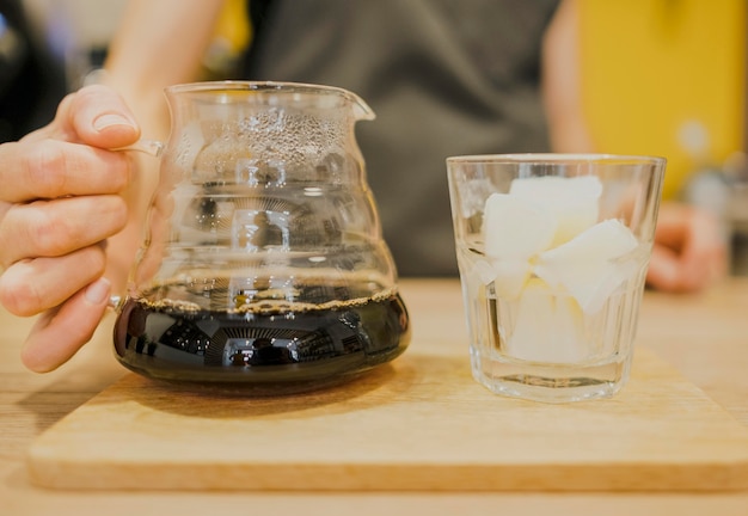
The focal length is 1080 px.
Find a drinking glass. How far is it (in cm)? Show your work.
Location: (552, 266)
Endpoints: (547, 400), (559, 154)
Apparent size = √((559 - 547)² + (400 - 154)²) = 246 px
True size ≈ 9.8 cm
Depth = focal length · true size / apparent size = 1080 · 9.8 / 246 = 43.0 cm
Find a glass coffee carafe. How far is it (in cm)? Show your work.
Location: (261, 246)
Endpoints: (253, 392), (270, 84)
Apparent size = √((270 - 253)² + (392 - 84)²) = 308 px
True size ≈ 12.2 cm
Depth = focal length · true size / apparent size = 1080 · 12.2 / 308 = 42.8 cm
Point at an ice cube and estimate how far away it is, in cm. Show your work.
Location: (590, 264)
Endpoints: (550, 286), (636, 239)
Apparent size = √((636 - 550)² + (286 - 239)²) = 98 px
True size ≈ 3.8 cm
Depth = focal length · true size / apparent size = 1080 · 3.8 / 98 = 41.9 cm
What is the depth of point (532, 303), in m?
0.424
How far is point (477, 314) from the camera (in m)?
0.450
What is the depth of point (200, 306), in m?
0.413
